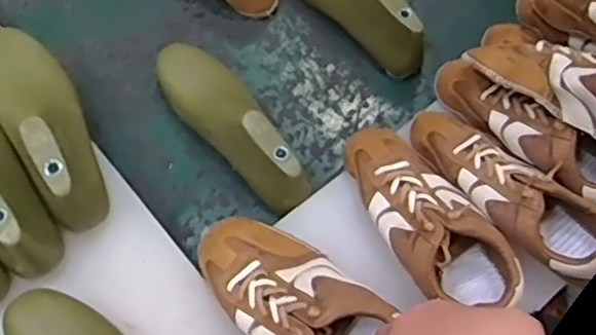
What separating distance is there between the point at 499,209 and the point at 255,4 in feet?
1.359

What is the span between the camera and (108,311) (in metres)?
0.613

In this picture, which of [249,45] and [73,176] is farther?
[249,45]

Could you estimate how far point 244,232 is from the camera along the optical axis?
0.619 meters

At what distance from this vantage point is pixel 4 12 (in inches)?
32.36

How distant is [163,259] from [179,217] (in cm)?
7.2

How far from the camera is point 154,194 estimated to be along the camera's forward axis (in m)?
0.730

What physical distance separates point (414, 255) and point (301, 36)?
364mm

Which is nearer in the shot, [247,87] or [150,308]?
[150,308]

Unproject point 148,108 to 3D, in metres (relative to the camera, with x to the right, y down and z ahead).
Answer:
(-0.185, -0.073, 0.774)

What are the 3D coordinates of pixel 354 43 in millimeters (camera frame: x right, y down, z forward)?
(74, -165, 833)

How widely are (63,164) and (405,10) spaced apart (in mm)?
425

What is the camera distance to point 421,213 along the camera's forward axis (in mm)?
606

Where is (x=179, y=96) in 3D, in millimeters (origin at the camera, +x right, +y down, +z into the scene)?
(-139, -84, 734)

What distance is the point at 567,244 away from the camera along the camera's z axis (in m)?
0.663

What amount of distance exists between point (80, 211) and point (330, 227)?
254 millimetres

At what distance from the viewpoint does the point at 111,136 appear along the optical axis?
757 millimetres

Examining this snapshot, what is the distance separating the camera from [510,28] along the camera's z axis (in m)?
0.763

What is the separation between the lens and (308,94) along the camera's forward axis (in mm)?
789

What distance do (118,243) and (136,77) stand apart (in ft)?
0.777

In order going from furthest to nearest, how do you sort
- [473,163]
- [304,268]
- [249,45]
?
[249,45] → [473,163] → [304,268]

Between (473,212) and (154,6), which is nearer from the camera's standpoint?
(473,212)

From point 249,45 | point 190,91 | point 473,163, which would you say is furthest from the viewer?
point 249,45
